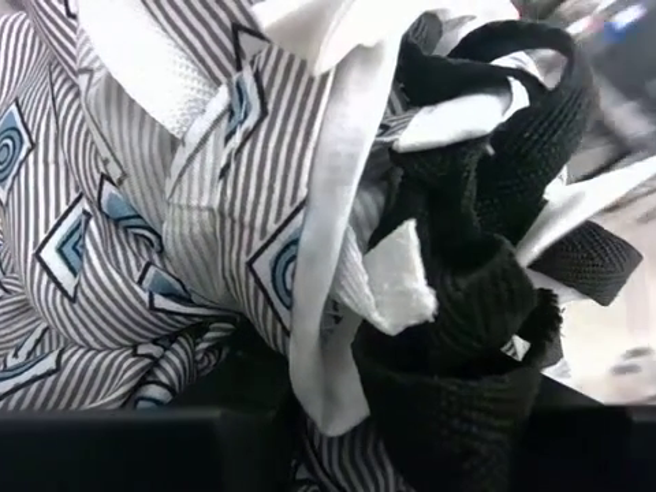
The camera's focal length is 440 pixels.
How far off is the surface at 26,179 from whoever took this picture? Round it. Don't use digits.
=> eleven centimetres
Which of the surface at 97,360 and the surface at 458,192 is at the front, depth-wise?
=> the surface at 458,192
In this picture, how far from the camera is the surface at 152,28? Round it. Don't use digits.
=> nine centimetres
